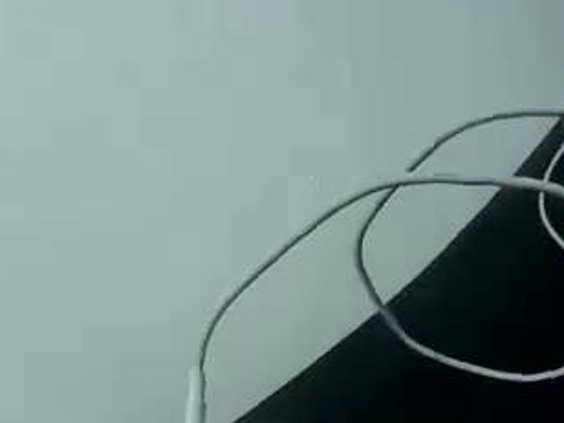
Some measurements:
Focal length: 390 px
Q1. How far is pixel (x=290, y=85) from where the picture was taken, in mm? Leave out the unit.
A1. 468

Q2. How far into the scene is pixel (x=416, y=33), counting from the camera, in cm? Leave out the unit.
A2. 47.1

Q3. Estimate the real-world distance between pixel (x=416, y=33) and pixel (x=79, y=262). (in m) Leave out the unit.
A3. 0.550

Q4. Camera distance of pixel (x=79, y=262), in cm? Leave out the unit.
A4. 45.6

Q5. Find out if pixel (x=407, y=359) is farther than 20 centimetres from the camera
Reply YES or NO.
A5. YES

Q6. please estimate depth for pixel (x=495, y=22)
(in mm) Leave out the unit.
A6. 470

